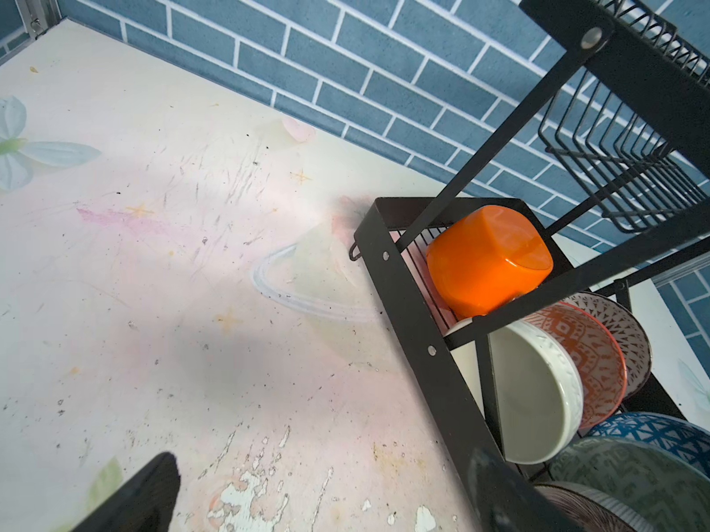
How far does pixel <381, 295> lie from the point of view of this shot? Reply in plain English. Pixel <381, 295> sits 32 centimeters from the camera.
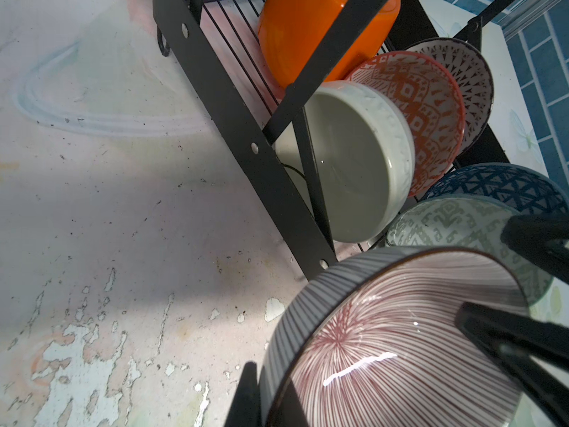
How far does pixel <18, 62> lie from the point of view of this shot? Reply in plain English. Pixel <18, 62> sits 18 centimeters from the camera.
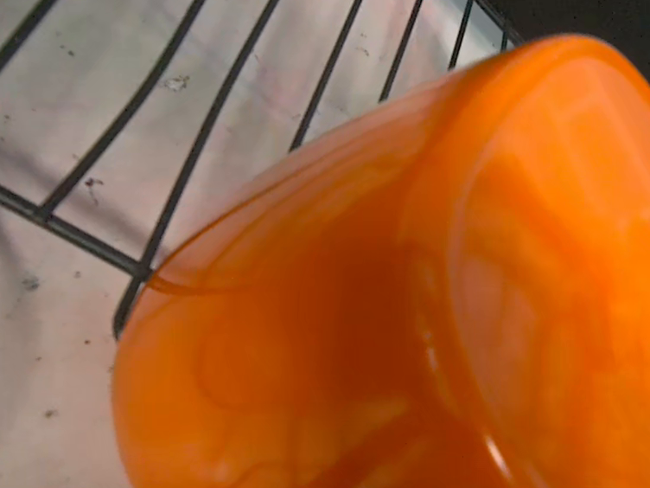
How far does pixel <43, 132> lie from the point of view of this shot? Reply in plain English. Pixel <43, 132> sits 15 centimeters from the camera.
